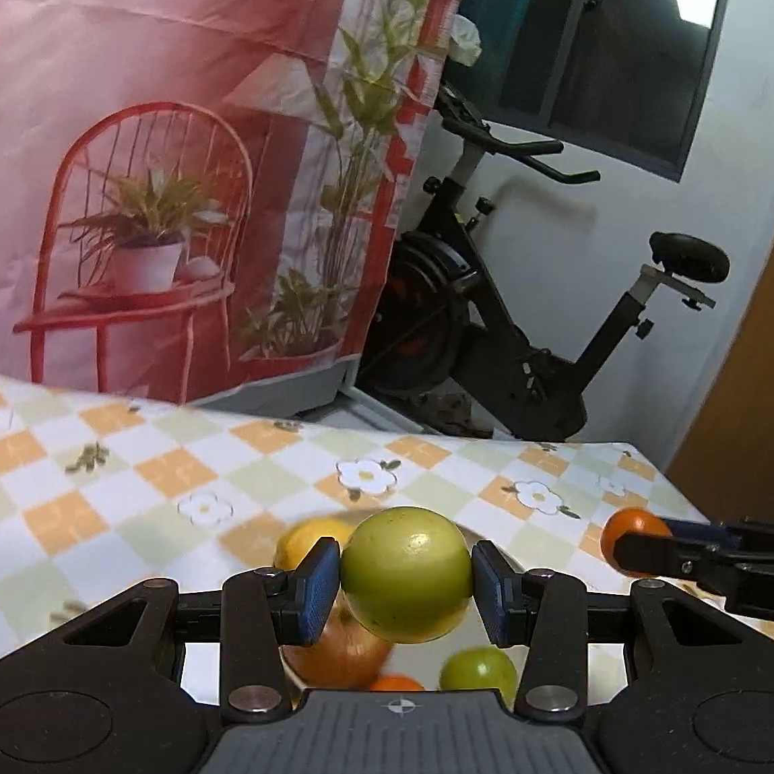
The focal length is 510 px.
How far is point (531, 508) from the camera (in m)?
0.488
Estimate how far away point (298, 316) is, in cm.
116.5
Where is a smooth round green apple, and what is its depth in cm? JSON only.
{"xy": [405, 571], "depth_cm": 13.6}
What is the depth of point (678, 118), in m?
1.141
